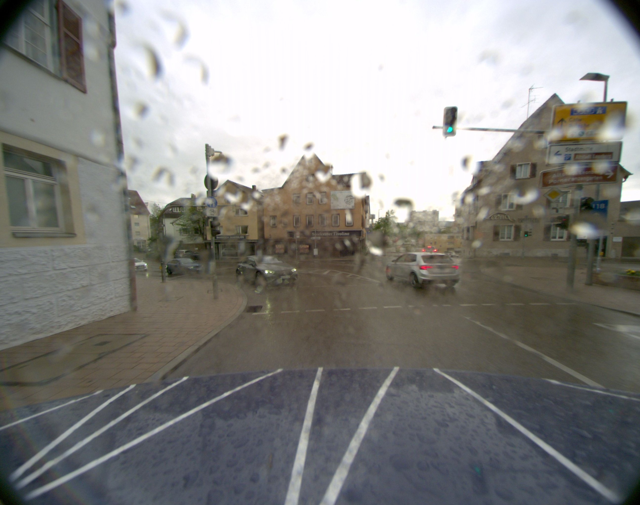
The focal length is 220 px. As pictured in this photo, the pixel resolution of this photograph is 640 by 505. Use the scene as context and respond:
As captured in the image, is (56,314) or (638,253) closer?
(56,314)

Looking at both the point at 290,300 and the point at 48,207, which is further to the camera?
the point at 290,300

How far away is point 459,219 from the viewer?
101ft

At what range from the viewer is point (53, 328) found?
426cm

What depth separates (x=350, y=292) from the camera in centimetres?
904

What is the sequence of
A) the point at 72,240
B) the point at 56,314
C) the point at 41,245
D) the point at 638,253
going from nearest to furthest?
the point at 41,245, the point at 56,314, the point at 72,240, the point at 638,253

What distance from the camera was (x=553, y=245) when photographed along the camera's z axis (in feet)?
74.4

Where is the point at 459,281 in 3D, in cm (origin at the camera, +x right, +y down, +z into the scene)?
(479, 91, 780)

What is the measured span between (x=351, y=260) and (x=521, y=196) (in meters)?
18.5

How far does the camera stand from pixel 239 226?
109 ft

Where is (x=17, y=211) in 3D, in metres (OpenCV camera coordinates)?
(-5.47, -0.78, 4.05)

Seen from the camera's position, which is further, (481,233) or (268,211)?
(268,211)

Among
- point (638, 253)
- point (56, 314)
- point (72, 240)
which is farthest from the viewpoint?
point (638, 253)

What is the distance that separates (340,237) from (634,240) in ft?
91.3

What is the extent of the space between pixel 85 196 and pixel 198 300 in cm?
459

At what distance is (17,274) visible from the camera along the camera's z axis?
3749 millimetres

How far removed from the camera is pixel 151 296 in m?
10.1

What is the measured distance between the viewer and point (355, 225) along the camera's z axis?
28.8 m

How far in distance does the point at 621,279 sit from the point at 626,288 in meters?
0.37

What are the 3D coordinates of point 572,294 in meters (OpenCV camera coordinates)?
(8.91, 1.39, 7.97)

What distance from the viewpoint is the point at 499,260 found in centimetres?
2220

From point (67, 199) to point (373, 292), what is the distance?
8803mm

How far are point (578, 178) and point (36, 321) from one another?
14.7 metres
